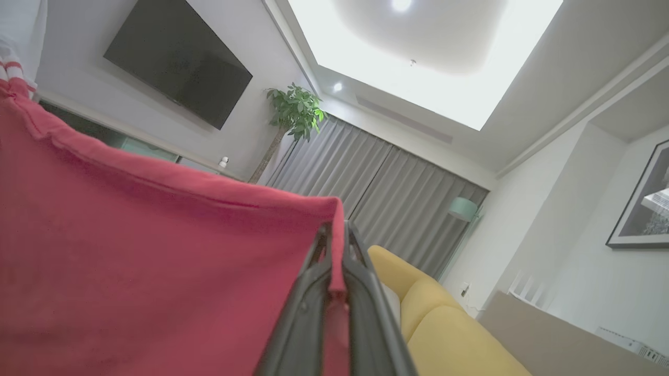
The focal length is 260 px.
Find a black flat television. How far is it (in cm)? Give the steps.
Location: (177, 83)
Edge pixels: (126, 17), (243, 92)
Size in the image = √((243 - 126)² + (92 - 17)²) = 139 px
True size ≈ 120.6 cm
Depth = focal length · true size / size in the image = 260 · 120.6 / 139 = 225.6 cm
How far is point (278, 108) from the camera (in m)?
3.39
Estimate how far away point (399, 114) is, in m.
3.71
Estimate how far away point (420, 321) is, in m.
1.56
